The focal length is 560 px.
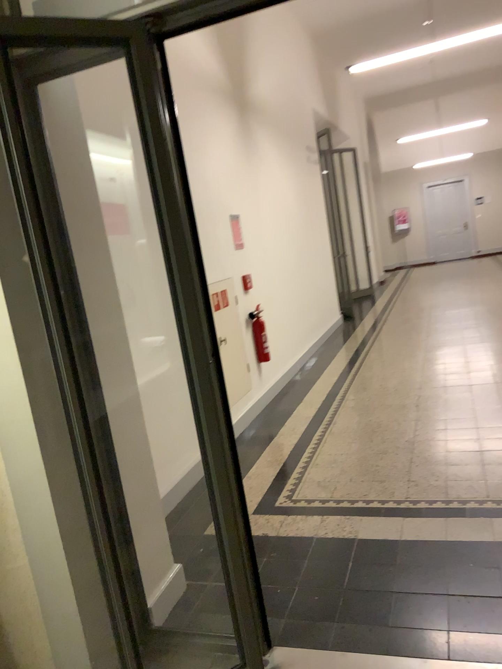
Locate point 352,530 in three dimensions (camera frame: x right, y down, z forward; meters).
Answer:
(0.50, 0.99, 2.69)

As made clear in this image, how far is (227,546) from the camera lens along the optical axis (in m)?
1.81

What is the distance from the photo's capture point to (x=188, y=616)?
202 cm

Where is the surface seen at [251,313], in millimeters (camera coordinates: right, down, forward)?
(11, -120, 4918)

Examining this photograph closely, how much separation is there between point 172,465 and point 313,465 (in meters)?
0.90

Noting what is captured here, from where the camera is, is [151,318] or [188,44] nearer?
[151,318]

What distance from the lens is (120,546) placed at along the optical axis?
1.55 m

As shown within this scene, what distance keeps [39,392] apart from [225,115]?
3769 mm

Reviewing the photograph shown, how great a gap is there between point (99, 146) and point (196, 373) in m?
0.72

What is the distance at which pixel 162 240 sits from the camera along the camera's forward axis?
1646 millimetres

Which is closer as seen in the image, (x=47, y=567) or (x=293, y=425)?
(x=47, y=567)

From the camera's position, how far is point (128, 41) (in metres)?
1.54

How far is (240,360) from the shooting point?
4.71 metres

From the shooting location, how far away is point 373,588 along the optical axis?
224cm

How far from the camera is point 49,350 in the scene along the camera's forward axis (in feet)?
5.20

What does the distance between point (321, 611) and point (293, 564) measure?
362 mm

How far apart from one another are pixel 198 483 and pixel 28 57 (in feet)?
4.27

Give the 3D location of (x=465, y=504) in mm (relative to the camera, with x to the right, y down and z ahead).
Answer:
(1073, 882, 2768)

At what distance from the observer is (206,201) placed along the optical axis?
4.38 meters

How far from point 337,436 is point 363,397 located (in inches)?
34.2

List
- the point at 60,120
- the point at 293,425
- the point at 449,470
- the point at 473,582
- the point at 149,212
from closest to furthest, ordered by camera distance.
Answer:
the point at 60,120
the point at 149,212
the point at 473,582
the point at 449,470
the point at 293,425

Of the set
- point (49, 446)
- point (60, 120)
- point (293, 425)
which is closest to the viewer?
point (60, 120)
